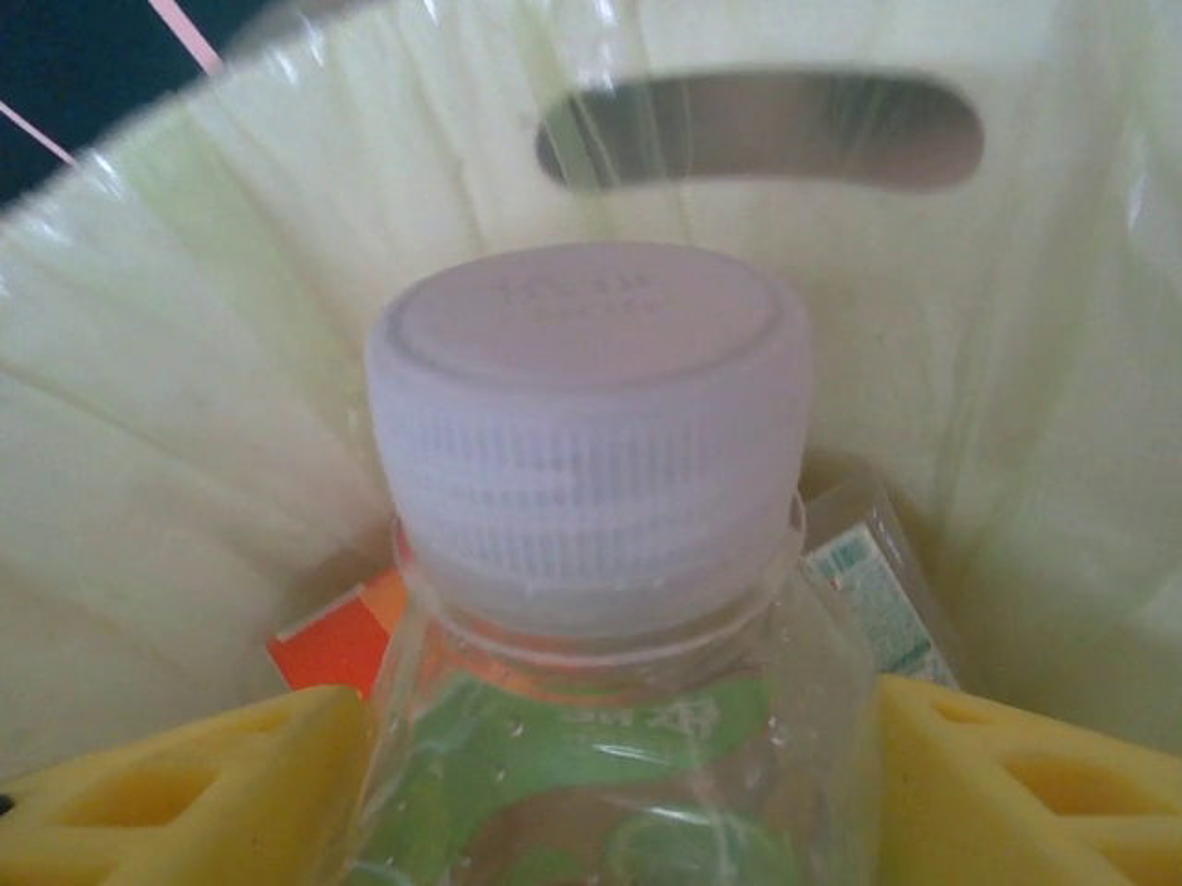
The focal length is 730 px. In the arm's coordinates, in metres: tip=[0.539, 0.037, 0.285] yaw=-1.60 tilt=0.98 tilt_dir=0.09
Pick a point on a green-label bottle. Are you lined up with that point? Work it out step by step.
Green-label bottle: pixel (591, 427)
Going straight down, the gripper lands at: (606, 719)
Offset right in the image ≈ 0.006 m (as if seen from straight overhead; perspective puts the point's pixel left of the landing spot)
Offset up in the image ≈ 0.018 m
Image right, in the arm's axes = (cos(yaw), sin(yaw)) = (cos(-1.60), sin(-1.60)) = (-0.029, -1.000)
Image up, in the arm's axes = (-sin(yaw), cos(yaw)) = (1.000, -0.029)
Move = offset right × image right + offset up × image up = 0.006 × (-0.029, -1.000) + 0.018 × (1.000, -0.029) = (0.018, -0.007) m
Goal = tip + move = (0.539, 0.037) + (0.018, -0.007) = (0.557, 0.030) m
Distance to move = √(0.018² + (-0.007)²) = 0.019 m
Lined up (within 0.02 m)? 0.019 < 0.02, so yes
